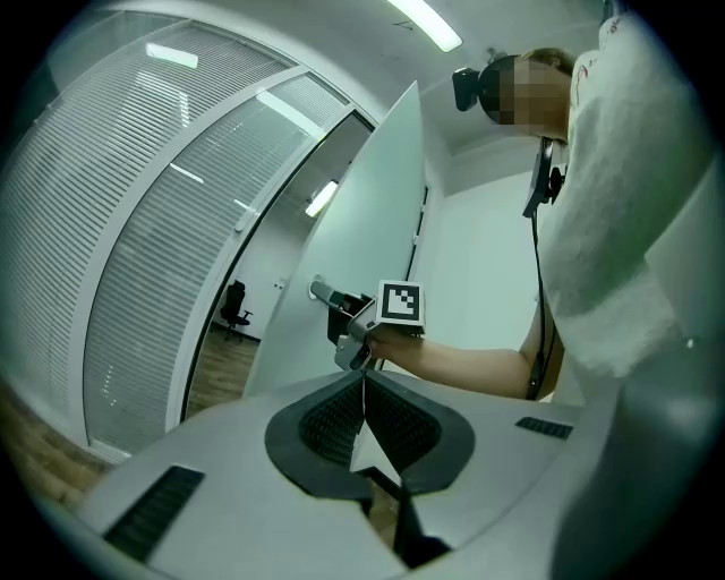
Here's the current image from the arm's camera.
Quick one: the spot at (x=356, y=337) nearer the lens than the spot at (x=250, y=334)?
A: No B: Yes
B
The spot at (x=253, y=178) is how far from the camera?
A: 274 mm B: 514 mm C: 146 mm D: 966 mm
B
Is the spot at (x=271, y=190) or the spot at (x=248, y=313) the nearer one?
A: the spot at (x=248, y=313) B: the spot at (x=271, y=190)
B
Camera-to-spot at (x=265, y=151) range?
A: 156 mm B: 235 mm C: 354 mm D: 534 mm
D
